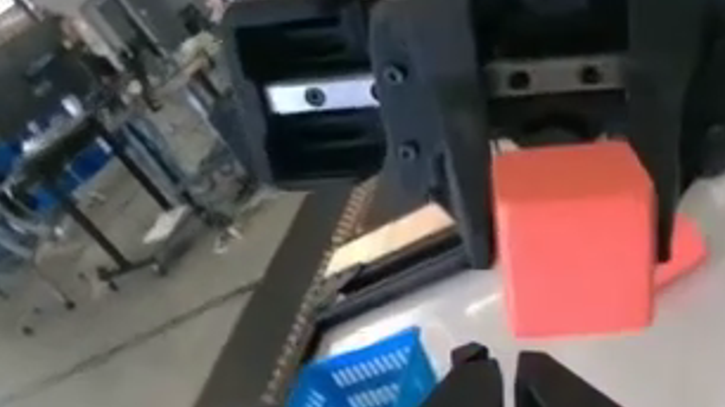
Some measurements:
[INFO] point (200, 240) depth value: 4.54m
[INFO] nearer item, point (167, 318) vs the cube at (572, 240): The cube at (572, 240)
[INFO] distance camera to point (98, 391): 3.53m
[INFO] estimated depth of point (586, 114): 0.22m
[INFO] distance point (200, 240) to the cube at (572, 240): 4.50m
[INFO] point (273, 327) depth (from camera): 2.98m
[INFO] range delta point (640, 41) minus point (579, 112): -0.03m
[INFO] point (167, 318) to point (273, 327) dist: 1.02m
